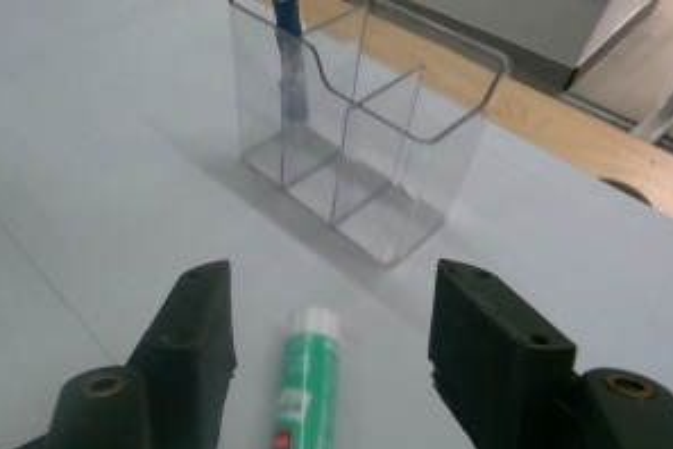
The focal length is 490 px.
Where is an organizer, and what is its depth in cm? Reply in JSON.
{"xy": [361, 123], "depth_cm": 21.8}
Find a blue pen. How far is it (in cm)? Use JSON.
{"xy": [295, 105], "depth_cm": 24.5}
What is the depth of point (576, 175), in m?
0.320
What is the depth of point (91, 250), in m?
0.271
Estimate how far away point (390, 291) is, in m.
0.260
